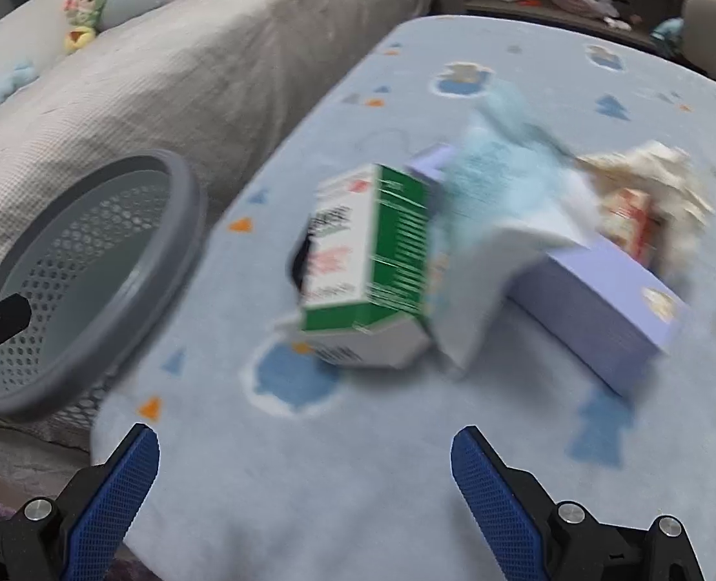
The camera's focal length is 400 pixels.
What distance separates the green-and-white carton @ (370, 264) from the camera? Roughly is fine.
159 millimeters
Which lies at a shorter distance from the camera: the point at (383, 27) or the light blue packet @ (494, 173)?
The light blue packet @ (494, 173)
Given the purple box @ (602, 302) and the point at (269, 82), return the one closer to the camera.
The purple box @ (602, 302)
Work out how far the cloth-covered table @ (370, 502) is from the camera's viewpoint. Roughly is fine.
146 millimeters
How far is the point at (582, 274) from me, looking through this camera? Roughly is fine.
143 millimeters
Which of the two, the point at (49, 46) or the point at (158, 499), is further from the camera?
The point at (49, 46)
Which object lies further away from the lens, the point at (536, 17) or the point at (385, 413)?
The point at (536, 17)
